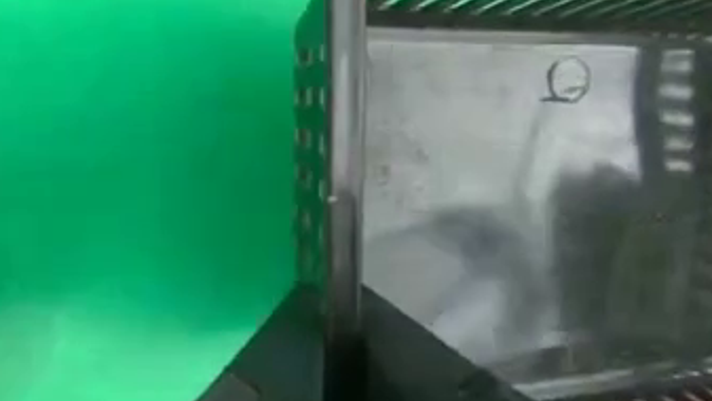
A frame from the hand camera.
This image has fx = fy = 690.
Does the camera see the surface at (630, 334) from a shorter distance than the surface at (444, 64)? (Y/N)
N
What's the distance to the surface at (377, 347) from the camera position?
3.2 inches
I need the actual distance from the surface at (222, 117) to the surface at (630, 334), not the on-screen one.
5.0 inches
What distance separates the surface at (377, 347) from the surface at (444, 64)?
4.0 inches
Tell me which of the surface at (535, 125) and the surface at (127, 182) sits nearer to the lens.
the surface at (127, 182)
